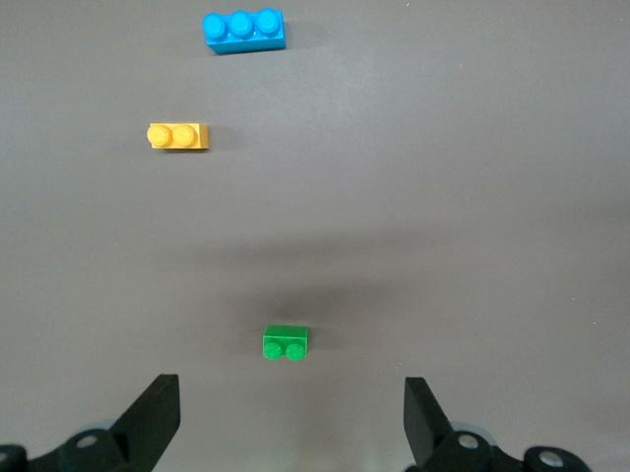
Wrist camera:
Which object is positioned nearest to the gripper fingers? The green brick
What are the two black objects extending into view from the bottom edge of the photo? Gripper fingers
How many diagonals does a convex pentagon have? A convex pentagon has five diagonals.
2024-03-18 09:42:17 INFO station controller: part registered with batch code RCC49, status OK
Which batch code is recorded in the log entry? The batch code recorded in the log entry is RCC49.
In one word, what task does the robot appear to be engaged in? Grasping
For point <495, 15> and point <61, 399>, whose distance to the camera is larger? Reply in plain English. Farther: point <61, 399>
